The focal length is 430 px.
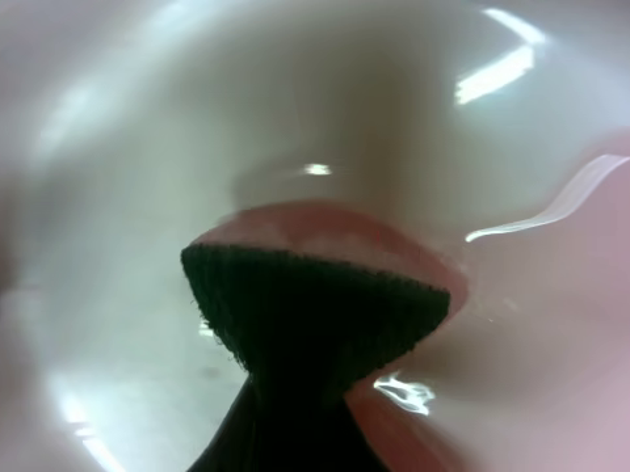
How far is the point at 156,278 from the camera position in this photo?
0.103 meters

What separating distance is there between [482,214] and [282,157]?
0.044 meters

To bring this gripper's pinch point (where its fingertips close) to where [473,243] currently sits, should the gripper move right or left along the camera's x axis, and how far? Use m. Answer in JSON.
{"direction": "right", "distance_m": 0.040}

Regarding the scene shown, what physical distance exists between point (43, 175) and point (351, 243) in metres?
0.074

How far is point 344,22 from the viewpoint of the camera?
0.084 m

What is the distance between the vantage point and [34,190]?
0.098 m

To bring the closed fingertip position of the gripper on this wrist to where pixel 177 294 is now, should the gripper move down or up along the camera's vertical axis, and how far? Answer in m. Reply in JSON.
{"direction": "up", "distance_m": 0.020}

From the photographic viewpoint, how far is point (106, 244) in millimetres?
101

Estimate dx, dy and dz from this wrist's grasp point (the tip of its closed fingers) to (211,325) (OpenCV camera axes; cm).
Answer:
(-1.9, -1.2, 0.9)

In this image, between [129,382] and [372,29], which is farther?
[129,382]

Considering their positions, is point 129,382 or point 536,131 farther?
point 129,382

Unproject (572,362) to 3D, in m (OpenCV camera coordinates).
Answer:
(0.057, 0.028, 0.097)

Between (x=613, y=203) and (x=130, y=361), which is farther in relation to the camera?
(x=130, y=361)

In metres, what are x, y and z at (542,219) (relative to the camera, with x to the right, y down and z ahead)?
(0.047, -0.003, 0.091)

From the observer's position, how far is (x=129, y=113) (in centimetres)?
9.3

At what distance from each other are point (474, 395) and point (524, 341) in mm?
18

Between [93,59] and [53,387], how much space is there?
0.278ft

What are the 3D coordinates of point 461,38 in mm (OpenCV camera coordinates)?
(28, -37, 82)

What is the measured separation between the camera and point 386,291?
0.322 feet

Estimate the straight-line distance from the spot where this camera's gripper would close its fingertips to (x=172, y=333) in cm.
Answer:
3.4

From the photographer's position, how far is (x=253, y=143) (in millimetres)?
93

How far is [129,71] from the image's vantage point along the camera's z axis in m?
0.090

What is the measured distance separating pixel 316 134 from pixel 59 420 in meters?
0.102

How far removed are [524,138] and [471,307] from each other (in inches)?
1.50

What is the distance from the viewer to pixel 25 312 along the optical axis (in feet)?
0.342
